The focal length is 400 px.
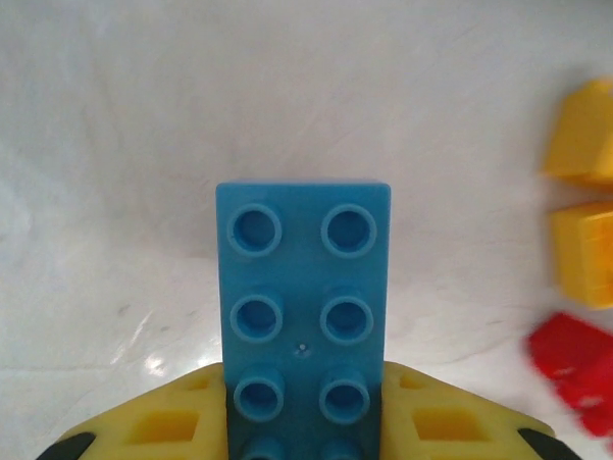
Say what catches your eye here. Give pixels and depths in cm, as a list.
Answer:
- blue eight-stud lego (304, 297): 7.4 cm

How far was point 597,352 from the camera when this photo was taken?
0.13 m

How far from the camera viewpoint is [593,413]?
0.439ft

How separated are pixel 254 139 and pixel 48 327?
0.10 meters

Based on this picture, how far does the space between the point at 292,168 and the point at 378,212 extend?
0.08 meters

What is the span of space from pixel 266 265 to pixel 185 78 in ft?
0.31

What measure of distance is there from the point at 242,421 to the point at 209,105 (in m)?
0.10

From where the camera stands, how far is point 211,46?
13.8 cm

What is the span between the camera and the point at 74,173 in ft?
0.46

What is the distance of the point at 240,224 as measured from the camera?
7.2 cm

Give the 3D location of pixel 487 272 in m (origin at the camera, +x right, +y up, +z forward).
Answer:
(0.068, -0.016, 0.152)

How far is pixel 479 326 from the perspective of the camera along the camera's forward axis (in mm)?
154

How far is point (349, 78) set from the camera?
14.2cm

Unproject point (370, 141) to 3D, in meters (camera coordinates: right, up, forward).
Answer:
(0.023, 0.032, 0.144)

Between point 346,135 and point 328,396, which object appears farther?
point 346,135

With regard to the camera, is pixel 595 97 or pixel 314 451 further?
pixel 595 97

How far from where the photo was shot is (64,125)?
13.8 centimetres
